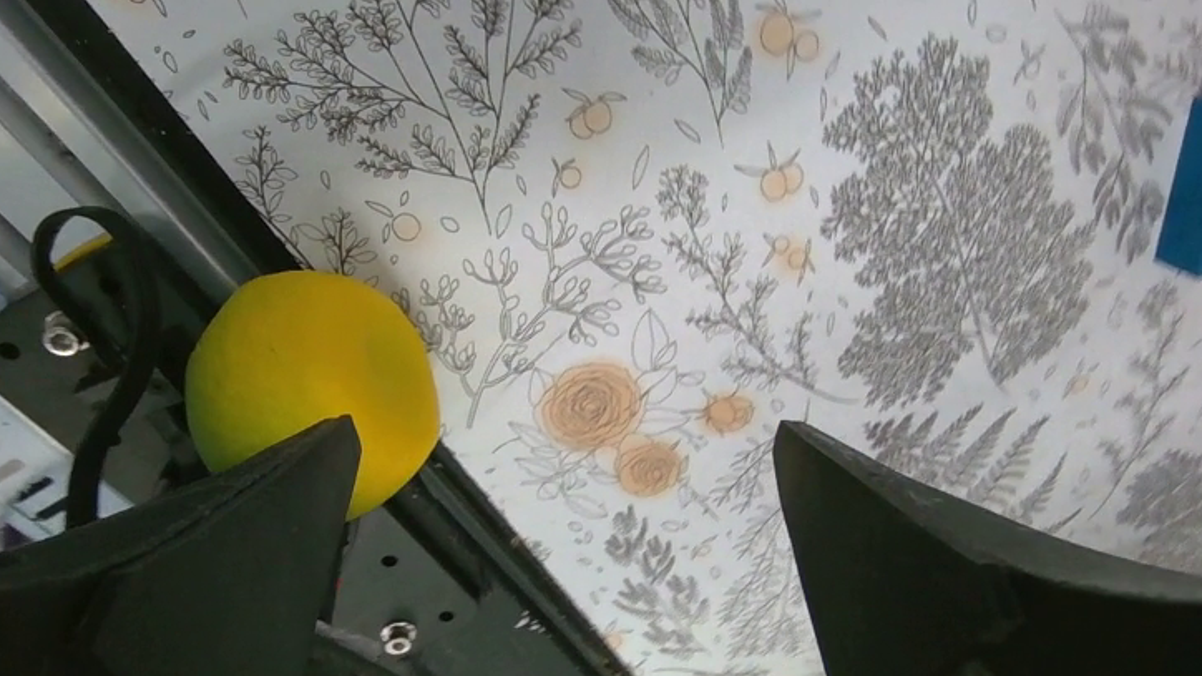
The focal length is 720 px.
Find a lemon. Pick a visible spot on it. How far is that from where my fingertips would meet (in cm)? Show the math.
Where the fingertips would meet: pixel (562, 436), depth ~ 14.9 cm
Lemon: pixel (307, 354), depth ~ 18.0 cm
Ahead = object depth - fingertip depth = 18.0 - 14.9 = 3.1 cm
Right of the fingertips ~ -6.5 cm
Down from the fingertips ~ -1.7 cm
Straight-line distance = sqrt(ahead**2 + right**2 + down**2) = sqrt(3.1**2 + (-6.5)**2 + (-1.7)**2) = 7.4 cm
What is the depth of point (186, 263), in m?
0.22
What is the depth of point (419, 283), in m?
0.24
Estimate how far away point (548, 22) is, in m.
0.21
